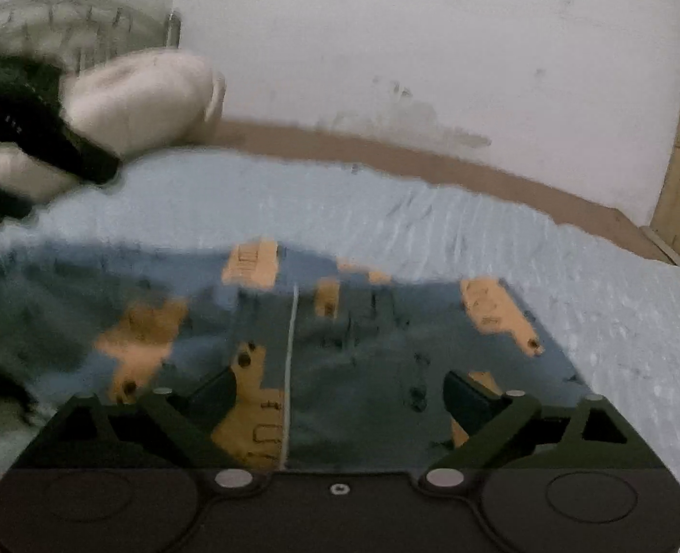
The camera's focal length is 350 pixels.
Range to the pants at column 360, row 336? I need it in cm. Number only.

21.1

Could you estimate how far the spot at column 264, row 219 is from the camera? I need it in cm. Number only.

38.4

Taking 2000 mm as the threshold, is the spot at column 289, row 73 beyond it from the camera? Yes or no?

no

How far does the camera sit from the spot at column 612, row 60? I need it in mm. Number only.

812

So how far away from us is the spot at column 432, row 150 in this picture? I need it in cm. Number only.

124.4

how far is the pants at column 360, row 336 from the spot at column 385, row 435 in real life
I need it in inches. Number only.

2.9

